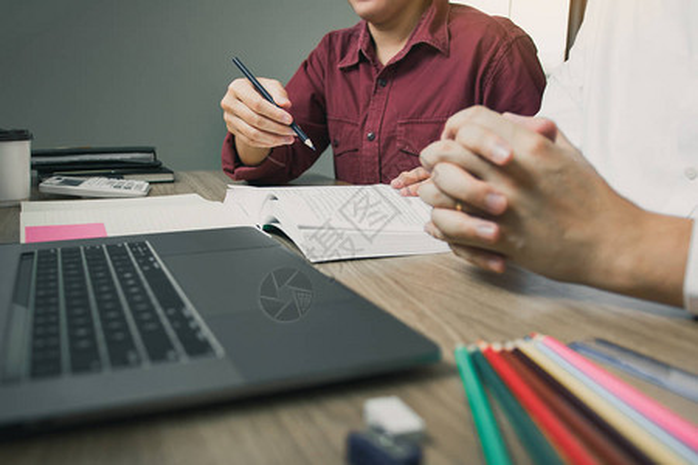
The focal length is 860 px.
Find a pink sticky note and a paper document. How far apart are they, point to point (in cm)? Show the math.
Pink sticky note: at (64, 231), depth ≈ 87.7 cm
Paper document: at (129, 216), depth ≈ 95.8 cm
Gap in the image plane ≈ 4.9 cm
Depth gap = 95.8 − 87.7 = 8.1 cm
Total distance = √(gap in the image plane² + depth gap²) = √(4.9² + 8.1²) = 9.5 cm
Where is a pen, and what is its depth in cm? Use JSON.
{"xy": [270, 99], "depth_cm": 110.0}
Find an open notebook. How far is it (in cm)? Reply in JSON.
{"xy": [340, 219], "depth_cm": 86.0}
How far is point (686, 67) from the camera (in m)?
1.031
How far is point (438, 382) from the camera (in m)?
0.606
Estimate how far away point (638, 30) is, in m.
1.080
